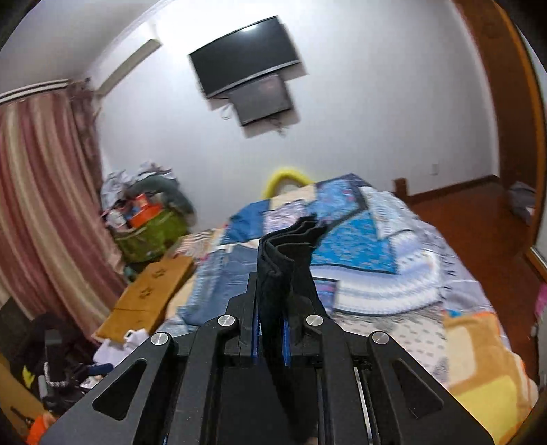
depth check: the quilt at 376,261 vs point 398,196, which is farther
point 398,196

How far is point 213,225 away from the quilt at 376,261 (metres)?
1.641 m

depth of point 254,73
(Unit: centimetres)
121.3 cm

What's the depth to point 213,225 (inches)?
75.2 in

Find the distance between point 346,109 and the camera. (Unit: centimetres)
131.5 cm

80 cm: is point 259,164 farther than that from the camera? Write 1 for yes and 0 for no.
1

